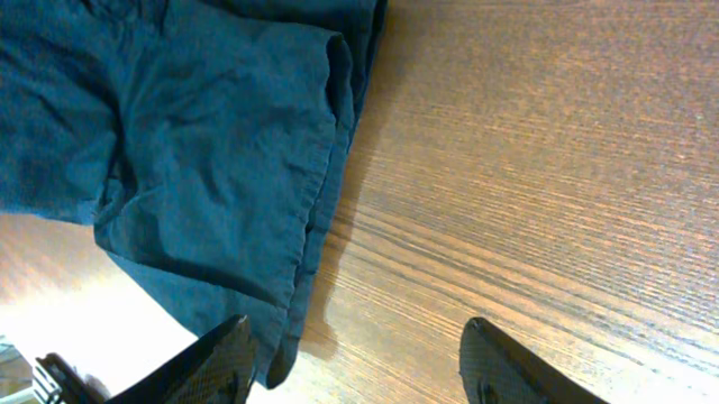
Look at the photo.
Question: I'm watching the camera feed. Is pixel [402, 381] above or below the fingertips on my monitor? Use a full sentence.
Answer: Pixel [402, 381] appears below the fingertips in the photo.

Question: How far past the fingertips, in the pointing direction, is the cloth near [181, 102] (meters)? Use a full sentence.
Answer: The forward distance from the fingertips along the gripper's axis to the cloth near [181, 102] is 0.265 meters.

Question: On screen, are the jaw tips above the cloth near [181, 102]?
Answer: No.

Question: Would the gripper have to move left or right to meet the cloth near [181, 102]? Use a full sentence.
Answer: To bring the tool in line with the cloth near [181, 102], nudge it left.

